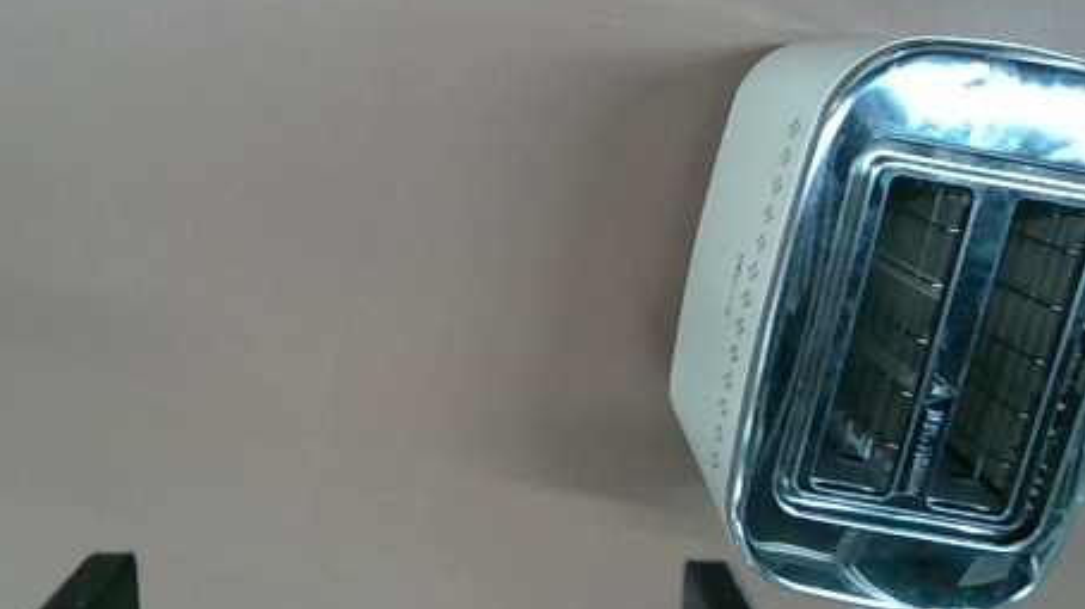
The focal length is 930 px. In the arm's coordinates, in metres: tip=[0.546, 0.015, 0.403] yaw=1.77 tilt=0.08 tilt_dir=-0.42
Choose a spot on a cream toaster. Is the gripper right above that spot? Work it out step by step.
Cream toaster: at (954, 323)
Going straight down, the gripper lands at: (484, 222)
Error right in the picture ≈ 0.204 m
Error up in the picture ≈ -0.018 m
Picture right, in the arm's axes = (cos(yaw), sin(yaw)) = (cos(1.77), sin(1.77)) = (-0.198, 0.980)
Picture up, in the arm's axes = (-sin(yaw), cos(yaw)) = (-0.980, -0.198)
Move = error right × picture right + error up × picture up = 0.204 × (-0.198, 0.980) + (-0.018) × (-0.980, -0.198) = (-0.023, 0.203) m
Target = tip + move = (0.546, 0.015) + (-0.023, 0.203) = (0.523, 0.218) m
Length of the move = √((-0.023)² + 0.203²) = 0.204 m
Lined up (within 0.02 m)? 0.204 ≥ 0.02, so no
